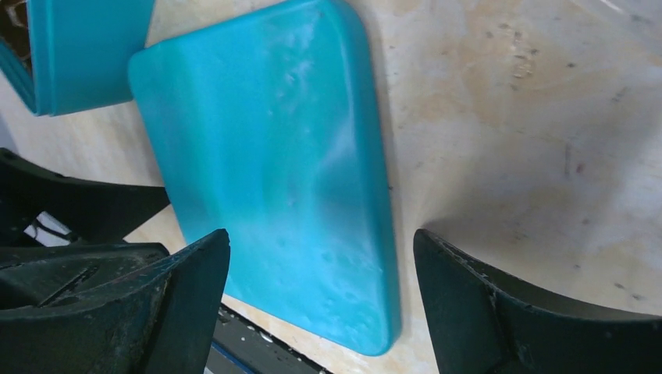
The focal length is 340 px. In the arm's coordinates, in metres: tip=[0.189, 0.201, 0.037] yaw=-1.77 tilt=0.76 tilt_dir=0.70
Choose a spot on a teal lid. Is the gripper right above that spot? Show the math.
Teal lid: at (72, 40)
Spot straight below the gripper: (342, 221)
Gap right in the image ≈ -0.160 m
Gap up in the image ≈ 0.078 m
Image right, in the arm's axes = (cos(yaw), sin(yaw)) = (cos(-1.77), sin(-1.77)) = (-0.198, -0.980)
Image up, in the arm's axes = (-sin(yaw), cos(yaw)) = (0.980, -0.198)
Move = gap right * image right + gap up * image up = -0.160 * (-0.198, -0.980) + 0.078 * (0.980, -0.198) = (0.108, 0.141) m
Goal = tip + move = (0.189, 0.201) + (0.108, 0.141) = (0.297, 0.342) m
Length of the move = sqrt(0.108^2 + 0.141^2) = 0.178 m
Lined up (within 0.02 m)? 0.178 >= 0.02, so no
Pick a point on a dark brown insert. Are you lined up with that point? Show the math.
Dark brown insert: at (19, 47)
Spot straight below the gripper: (342, 221)
Gap right in the image ≈ -0.228 m
Gap up in the image ≈ 0.073 m
Image right, in the arm's axes = (cos(yaw), sin(yaw)) = (cos(-1.77), sin(-1.77)) = (-0.198, -0.980)
Image up, in the arm's axes = (-sin(yaw), cos(yaw)) = (0.980, -0.198)
Move = gap right * image right + gap up * image up = -0.228 * (-0.198, -0.980) + 0.073 * (0.980, -0.198) = (0.117, 0.209) m
Goal = tip + move = (0.189, 0.201) + (0.117, 0.209) = (0.306, 0.410) m
Length of the move = sqrt(0.117^2 + 0.209^2) = 0.240 m
Lined up (within 0.02 m)? 0.240 >= 0.02, so no
